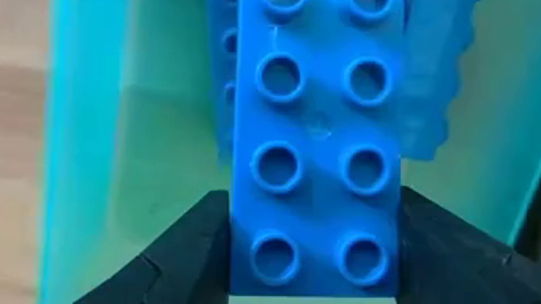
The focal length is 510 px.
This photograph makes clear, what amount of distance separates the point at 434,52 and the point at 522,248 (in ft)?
0.338

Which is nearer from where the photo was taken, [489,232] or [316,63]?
[316,63]

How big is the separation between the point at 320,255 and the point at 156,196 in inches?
4.47

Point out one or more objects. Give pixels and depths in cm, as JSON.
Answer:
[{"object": "blue block", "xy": [320, 125], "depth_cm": 9.7}]

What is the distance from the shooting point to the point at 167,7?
17.0 centimetres

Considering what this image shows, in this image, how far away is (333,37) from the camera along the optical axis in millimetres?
98

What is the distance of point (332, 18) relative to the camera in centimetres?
9.8

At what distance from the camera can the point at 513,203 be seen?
21.0 cm

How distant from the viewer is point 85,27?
17.1cm

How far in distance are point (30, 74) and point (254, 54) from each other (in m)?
0.112

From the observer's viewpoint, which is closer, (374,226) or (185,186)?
(374,226)

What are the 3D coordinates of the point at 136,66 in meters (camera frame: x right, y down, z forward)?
(-0.046, -0.029, 0.177)

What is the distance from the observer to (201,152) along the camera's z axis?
0.192m

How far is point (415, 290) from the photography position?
96mm

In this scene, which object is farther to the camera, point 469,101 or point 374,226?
point 469,101

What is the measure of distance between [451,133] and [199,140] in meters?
0.096

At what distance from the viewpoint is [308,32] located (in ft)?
0.321

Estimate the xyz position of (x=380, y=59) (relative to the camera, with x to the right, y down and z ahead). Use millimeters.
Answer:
(21, -18, 97)
